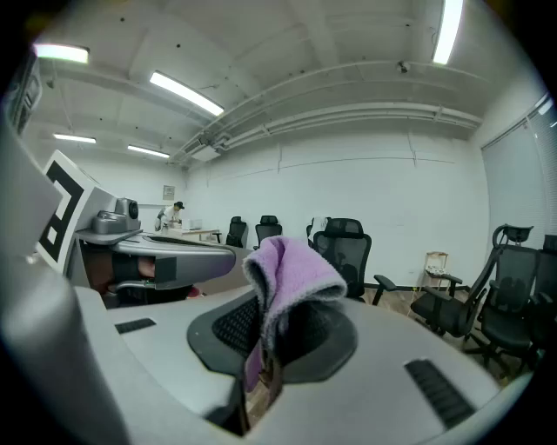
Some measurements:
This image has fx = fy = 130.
camera to pixel [325, 149] distance pls
Answer in a sentence.
Pixel [325, 149] sits about 217 centimetres away.
Not the pixel distance, the real one: how far is pixel [269, 215] from pixel [311, 215]? Tell me briefly.
Roughly 83 centimetres.
Does pixel [340, 160] sit beyond the 90 centimetres mark from the camera? Reply YES or NO.
YES
Judging from the image, how far is pixel [340, 160] from pixel [228, 105]? Tell me briefly.
approx 268 centimetres
Relative to pixel [173, 259], how far back does pixel [311, 215] sit? Tell me briefly.
223 centimetres farther.
Give me the range from the camera to pixel [228, 105]. Answer in a sentence.
The camera is 228 centimetres from pixel [228, 105].
What's the camera's distance to pixel [188, 126]? Answer in a sentence.
It's about 258 centimetres away.
